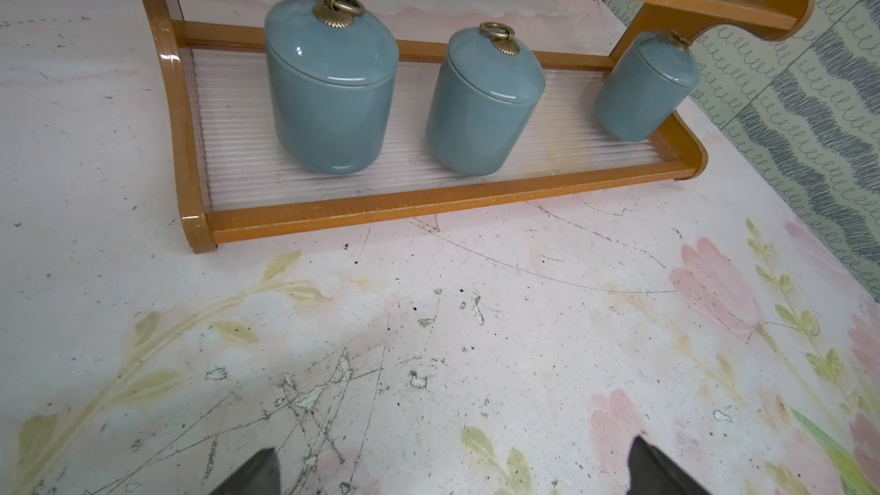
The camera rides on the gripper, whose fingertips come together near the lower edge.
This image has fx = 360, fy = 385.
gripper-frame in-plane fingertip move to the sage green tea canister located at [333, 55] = Left 0.067 m, up 0.094 m.
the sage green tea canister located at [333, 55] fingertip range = 0.199 m.
